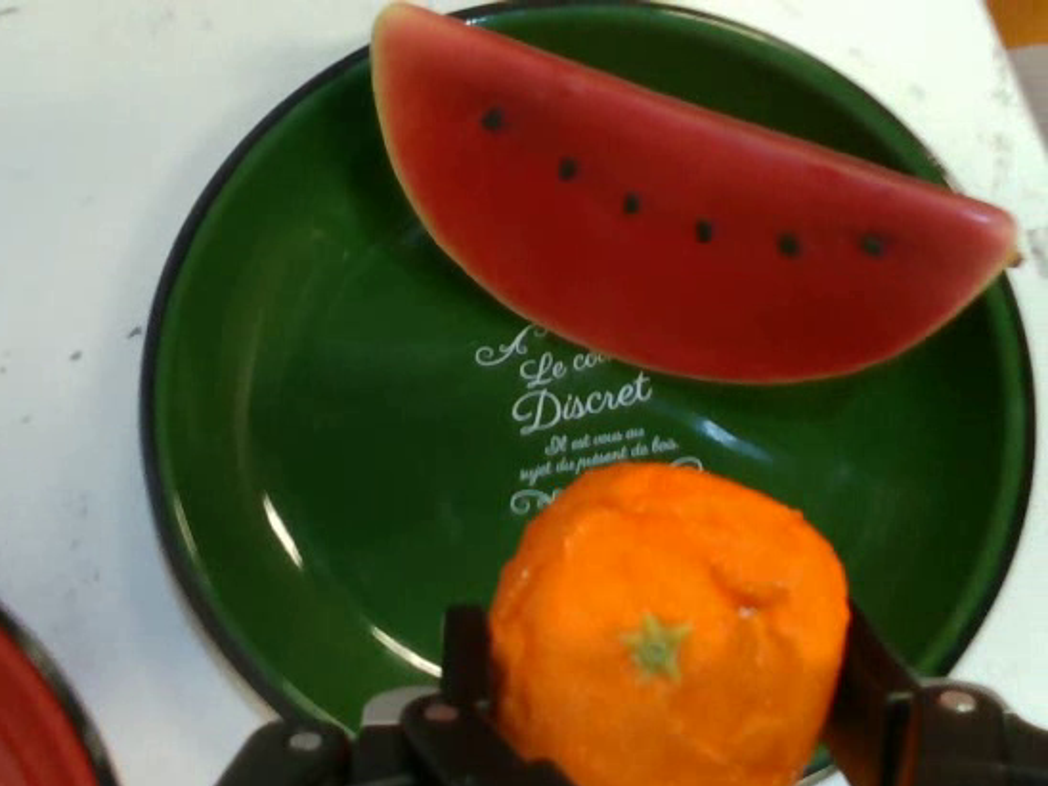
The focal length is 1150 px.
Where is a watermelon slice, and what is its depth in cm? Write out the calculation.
Position in the image: (685, 230)
Endpoints: (384, 136), (939, 327)
Span in pixels = sqrt((939 - 384)^2 + (327 - 136)^2) = 587 px
Actual span: about 13.7 cm
Depth = focal length * actual span / span in pixels = 1150 * 13.7 / 587 = 26.8 cm
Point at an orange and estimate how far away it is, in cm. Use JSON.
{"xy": [670, 647], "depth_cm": 15.3}
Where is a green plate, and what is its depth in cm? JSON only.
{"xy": [339, 479], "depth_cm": 31.4}
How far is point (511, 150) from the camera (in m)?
0.274
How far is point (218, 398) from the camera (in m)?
0.309
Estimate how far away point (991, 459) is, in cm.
28.6
